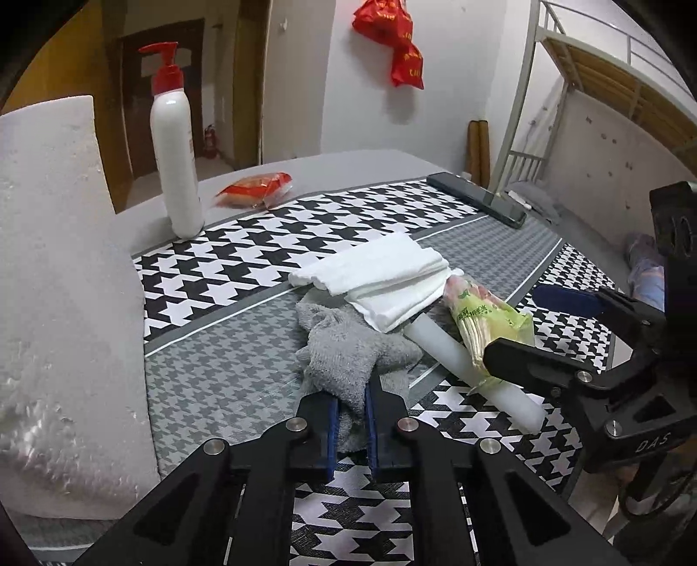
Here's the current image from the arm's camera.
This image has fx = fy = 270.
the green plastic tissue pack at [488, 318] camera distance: 136 mm
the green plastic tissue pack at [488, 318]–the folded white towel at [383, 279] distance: 68 mm
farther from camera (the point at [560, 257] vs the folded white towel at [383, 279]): The point at [560, 257]
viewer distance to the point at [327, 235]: 244 mm
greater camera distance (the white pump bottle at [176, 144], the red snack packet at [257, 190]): The red snack packet
